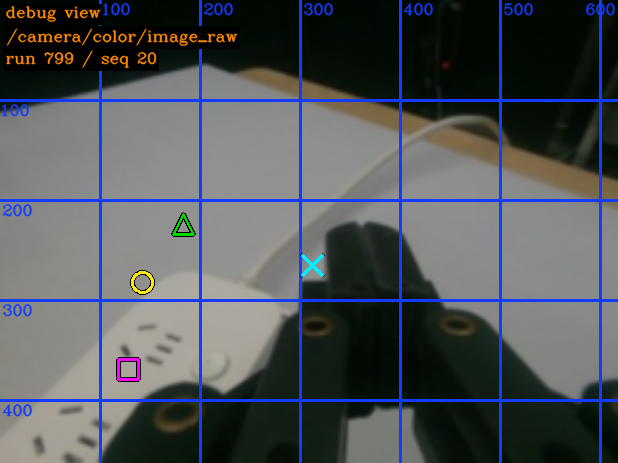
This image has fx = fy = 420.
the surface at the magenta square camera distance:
17 centimetres
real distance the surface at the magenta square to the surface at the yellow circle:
9 centimetres
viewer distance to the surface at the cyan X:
27 centimetres
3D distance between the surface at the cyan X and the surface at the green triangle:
10 centimetres
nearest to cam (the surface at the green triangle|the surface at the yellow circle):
the surface at the yellow circle
